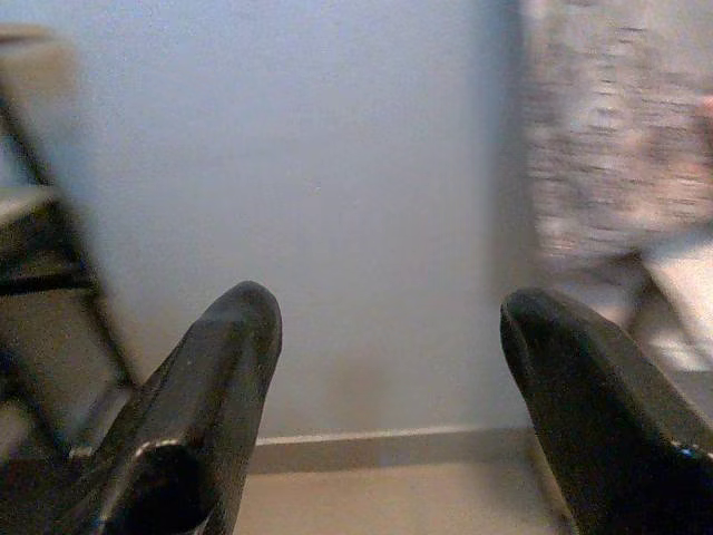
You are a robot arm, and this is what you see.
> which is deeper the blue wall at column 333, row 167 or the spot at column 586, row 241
Comparing the spot at column 586, row 241 and the blue wall at column 333, row 167, the more distant object is the blue wall at column 333, row 167.
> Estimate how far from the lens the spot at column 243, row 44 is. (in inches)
Seen from the camera, the spot at column 243, row 44 lies at a depth of 24 in.
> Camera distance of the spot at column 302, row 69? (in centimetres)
Measured from the camera, the spot at column 302, row 69 is 62 cm away.
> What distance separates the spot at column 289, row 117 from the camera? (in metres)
The range from the camera to the spot at column 289, row 117 is 0.65 m.
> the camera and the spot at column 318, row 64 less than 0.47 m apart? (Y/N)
N
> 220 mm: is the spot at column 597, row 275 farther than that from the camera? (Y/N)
Y
